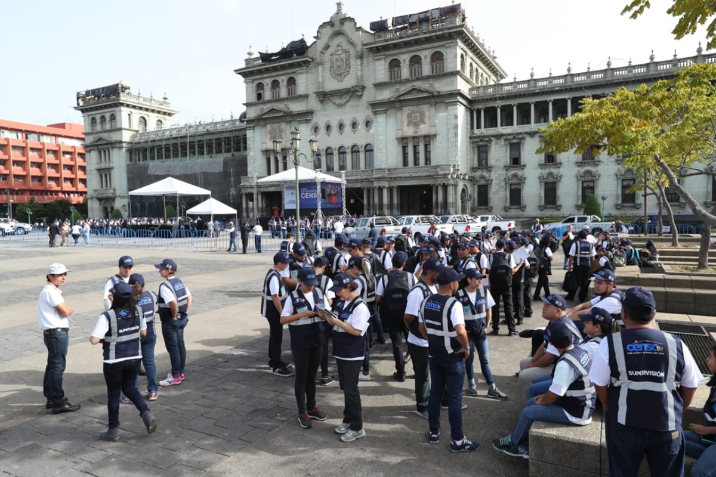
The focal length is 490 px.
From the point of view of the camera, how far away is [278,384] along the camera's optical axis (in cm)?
712

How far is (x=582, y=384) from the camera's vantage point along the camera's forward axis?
4.42 meters

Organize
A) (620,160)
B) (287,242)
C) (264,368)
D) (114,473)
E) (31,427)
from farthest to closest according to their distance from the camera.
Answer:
(620,160) > (287,242) > (264,368) > (31,427) > (114,473)

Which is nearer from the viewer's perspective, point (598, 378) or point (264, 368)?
point (598, 378)

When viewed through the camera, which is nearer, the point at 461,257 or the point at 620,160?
the point at 461,257

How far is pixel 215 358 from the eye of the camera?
834 centimetres

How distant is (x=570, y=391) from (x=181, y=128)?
72.9 meters

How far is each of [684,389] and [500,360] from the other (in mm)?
4483

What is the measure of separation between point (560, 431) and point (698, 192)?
4646 centimetres

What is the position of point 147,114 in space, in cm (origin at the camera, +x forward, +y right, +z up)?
(7638, -3310, 1943)

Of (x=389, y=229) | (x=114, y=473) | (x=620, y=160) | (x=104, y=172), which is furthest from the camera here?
(x=104, y=172)

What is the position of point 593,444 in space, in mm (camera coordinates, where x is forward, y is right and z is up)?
(4172, 2023, -1767)

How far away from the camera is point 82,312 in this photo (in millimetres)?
11797

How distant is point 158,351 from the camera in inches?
342

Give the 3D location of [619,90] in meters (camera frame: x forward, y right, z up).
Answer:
(16.06, 8.62, 4.87)

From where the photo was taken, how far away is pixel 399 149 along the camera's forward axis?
4978cm

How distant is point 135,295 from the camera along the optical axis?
5598 mm

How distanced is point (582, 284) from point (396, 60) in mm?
42307

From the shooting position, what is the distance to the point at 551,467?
14.1 ft

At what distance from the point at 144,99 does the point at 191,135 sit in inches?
570

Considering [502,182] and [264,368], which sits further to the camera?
[502,182]

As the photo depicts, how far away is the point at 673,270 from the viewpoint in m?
12.3

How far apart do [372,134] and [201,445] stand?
47.8 meters
